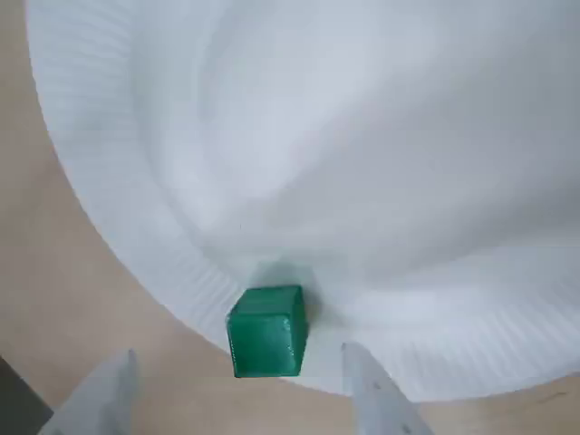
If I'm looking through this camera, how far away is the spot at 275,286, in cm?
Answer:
It's roughly 15.4 centimeters from the lens.
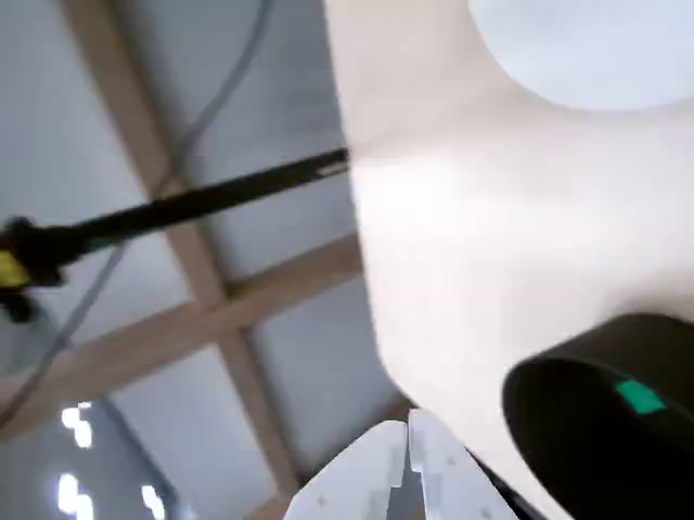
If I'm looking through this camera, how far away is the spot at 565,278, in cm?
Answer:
It's roughly 26.8 centimeters from the lens.
